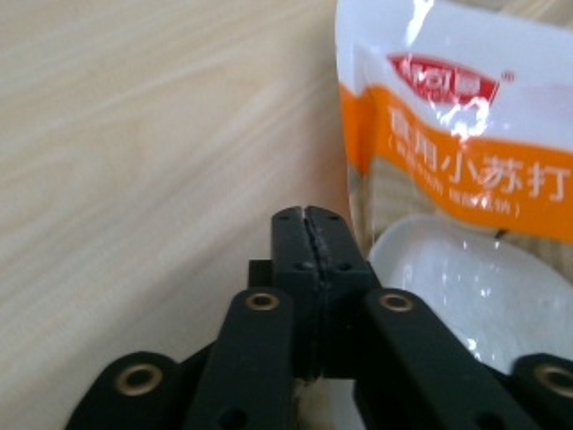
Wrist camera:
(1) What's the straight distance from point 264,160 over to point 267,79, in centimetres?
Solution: 4
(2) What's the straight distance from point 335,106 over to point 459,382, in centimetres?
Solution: 14
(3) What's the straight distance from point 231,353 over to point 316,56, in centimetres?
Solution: 16
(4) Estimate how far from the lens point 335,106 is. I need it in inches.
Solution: 7
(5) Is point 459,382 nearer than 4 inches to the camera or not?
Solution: yes
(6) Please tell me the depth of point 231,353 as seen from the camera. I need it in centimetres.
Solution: 6
